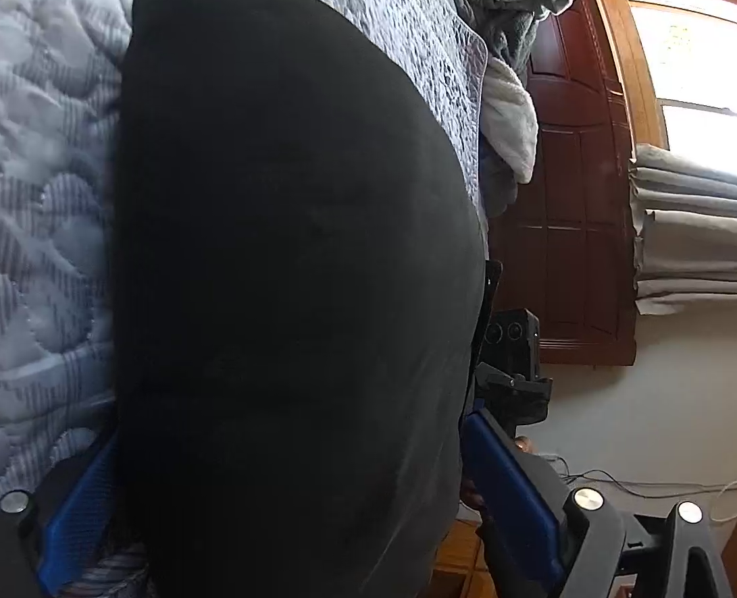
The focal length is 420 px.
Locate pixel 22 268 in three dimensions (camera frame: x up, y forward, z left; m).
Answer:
(0.007, 0.065, 0.072)

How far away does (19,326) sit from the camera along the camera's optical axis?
0.064 metres

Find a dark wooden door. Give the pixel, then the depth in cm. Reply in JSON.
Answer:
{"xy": [578, 189], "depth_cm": 125.2}

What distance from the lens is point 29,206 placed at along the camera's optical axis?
0.065 m

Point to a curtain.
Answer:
(733, 243)

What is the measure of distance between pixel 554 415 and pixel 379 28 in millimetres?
1451

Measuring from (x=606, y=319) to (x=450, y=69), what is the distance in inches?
40.66

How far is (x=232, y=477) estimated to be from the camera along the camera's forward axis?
0.267 feet

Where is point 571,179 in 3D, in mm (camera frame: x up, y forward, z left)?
(396, 1254, -707)

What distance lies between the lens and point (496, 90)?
0.924m

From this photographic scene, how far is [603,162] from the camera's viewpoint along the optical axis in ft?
4.025

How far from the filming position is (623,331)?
1272 mm

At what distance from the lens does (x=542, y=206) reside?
4.202 ft

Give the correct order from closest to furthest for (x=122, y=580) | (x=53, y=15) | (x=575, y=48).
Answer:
(x=53, y=15) < (x=122, y=580) < (x=575, y=48)

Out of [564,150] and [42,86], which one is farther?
[564,150]

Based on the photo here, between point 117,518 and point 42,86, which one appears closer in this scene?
point 42,86

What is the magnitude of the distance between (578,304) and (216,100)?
1.436m

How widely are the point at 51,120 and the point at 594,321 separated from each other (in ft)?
4.933

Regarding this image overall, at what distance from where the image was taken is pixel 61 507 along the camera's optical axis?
0.189 feet
